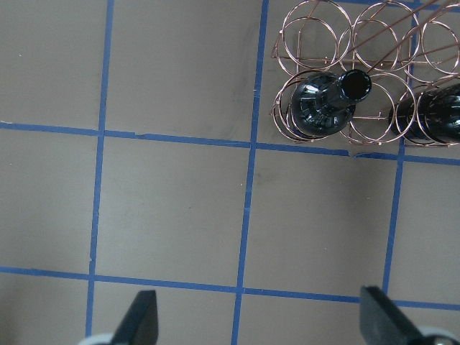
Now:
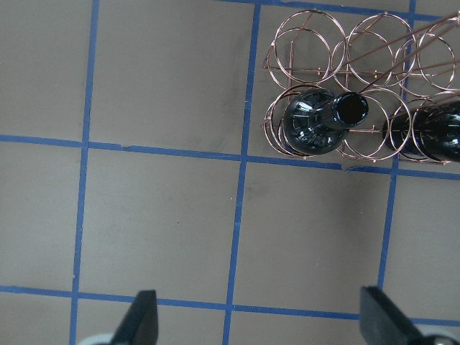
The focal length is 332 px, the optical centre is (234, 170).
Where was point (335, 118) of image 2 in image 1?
[340, 96]
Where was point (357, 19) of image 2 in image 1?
[363, 7]
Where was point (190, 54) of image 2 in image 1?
[201, 45]
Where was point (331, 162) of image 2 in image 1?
[338, 149]
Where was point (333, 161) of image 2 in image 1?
[340, 147]
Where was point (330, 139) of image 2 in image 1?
[336, 119]
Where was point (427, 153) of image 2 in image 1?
[432, 136]
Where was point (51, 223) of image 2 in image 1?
[69, 209]
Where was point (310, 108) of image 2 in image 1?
[317, 90]
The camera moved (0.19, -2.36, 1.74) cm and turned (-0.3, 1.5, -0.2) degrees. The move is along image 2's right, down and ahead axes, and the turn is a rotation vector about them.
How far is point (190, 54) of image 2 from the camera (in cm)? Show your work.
Match in image 1: (201, 45)
Lens distortion: small
Without the rotation = (201, 45) rotated by (0.3, -1.5, 0.2) degrees = (193, 43)
Disparity in y = 43 - 54 = -11 px
Pixels from centre = 43 - 170 = -127 px
Depth = (focal length * move down - pixels from centre * move ahead) / disparity = (332 * (-2.36) - (-127) * 1.74) / (-11) = (-783.52 - (-220.98)) / (-11) = -562.54 / (-11) = 51.1 cm
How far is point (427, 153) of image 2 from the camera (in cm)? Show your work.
Match in image 1: (432, 136)
Lens distortion: small
Without the rotation = (432, 136) rotated by (0.3, -1.5, 0.2) degrees = (421, 135)
Disparity in y = 135 - 153 = -18 px
Pixels from centre = 135 - 170 = -35 px
Depth = (focal length * move down - pixels from centre * move ahead) / disparity = (332 * (-2.36) - (-35) * 1.74) / (-18) = (-783.52 - (-60.9)) / (-18) = -722.62 / (-18) = 40.1 cm
